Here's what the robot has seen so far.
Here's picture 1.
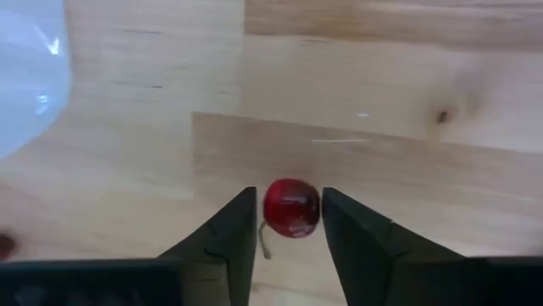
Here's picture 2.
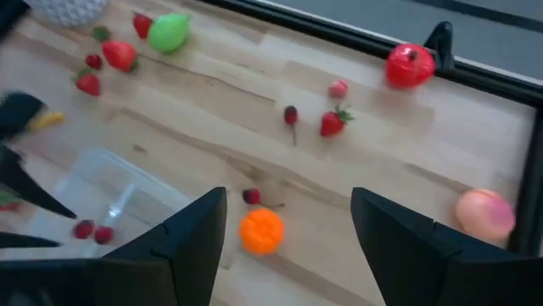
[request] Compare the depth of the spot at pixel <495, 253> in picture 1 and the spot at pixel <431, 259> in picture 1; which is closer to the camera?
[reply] spot at pixel <431, 259> in picture 1
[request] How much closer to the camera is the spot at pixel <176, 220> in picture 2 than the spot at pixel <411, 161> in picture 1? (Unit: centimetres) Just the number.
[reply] 2.8
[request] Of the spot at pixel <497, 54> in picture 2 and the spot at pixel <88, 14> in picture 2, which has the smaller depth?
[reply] spot at pixel <88, 14> in picture 2
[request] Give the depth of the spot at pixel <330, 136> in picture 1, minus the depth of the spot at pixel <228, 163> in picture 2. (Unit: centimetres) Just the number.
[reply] -27.7
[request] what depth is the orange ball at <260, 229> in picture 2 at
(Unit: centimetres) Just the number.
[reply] 31.3
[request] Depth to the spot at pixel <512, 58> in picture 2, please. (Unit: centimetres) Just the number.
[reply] 130.2
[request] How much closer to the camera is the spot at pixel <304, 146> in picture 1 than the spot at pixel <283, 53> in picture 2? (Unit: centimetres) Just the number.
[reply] 32.3
